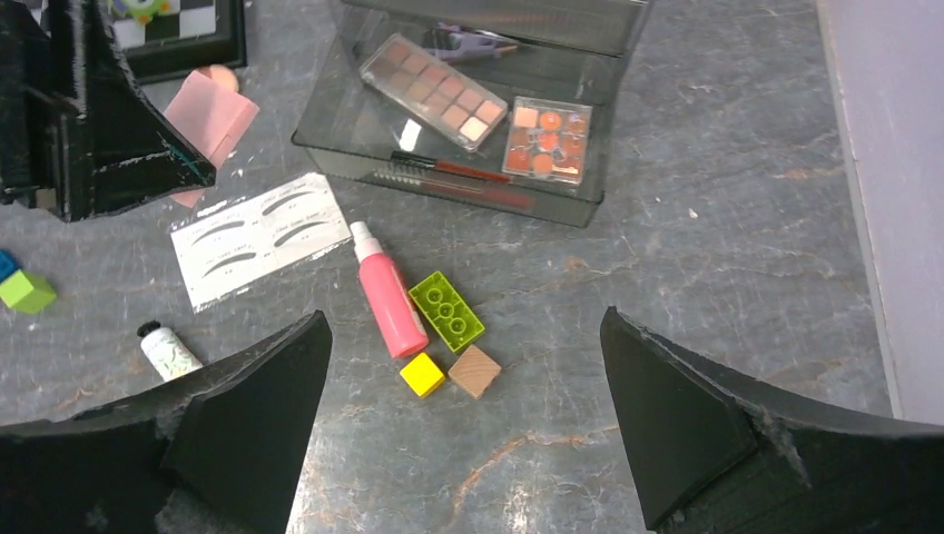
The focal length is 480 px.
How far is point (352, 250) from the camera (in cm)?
43.8
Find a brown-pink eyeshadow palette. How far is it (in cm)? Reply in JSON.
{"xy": [438, 90], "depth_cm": 42.2}
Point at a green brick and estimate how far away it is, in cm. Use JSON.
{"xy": [446, 310], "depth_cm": 40.6}
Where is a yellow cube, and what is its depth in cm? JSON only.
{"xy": [423, 374], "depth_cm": 37.3}
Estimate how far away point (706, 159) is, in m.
0.464
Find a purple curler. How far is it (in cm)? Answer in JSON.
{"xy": [468, 42], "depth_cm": 41.5}
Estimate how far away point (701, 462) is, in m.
0.085
